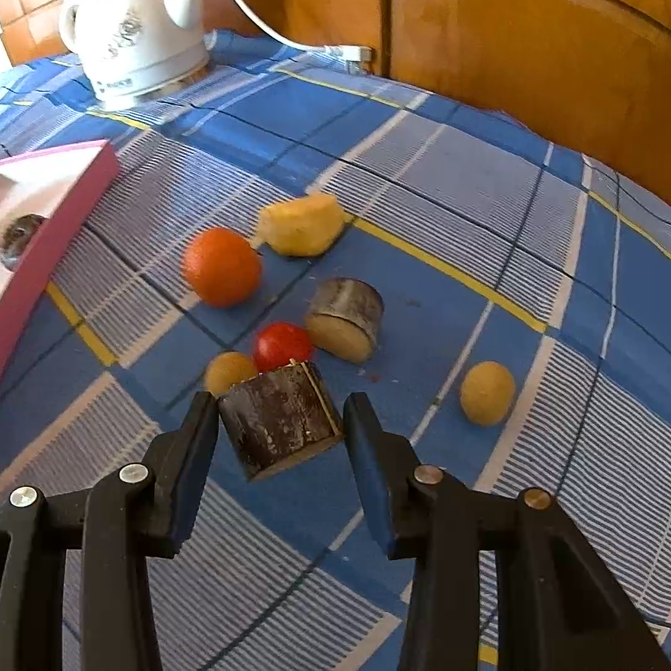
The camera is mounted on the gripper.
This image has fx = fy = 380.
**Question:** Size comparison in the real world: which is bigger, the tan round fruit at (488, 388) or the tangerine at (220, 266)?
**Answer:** The tangerine

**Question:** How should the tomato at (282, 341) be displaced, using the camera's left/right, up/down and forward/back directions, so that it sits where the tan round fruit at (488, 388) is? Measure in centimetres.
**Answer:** Right by 8.7 cm, then down by 2.0 cm, then back by 2.1 cm

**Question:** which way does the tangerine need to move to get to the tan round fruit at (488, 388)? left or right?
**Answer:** Right

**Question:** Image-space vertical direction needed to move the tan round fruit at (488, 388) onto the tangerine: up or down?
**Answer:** Up

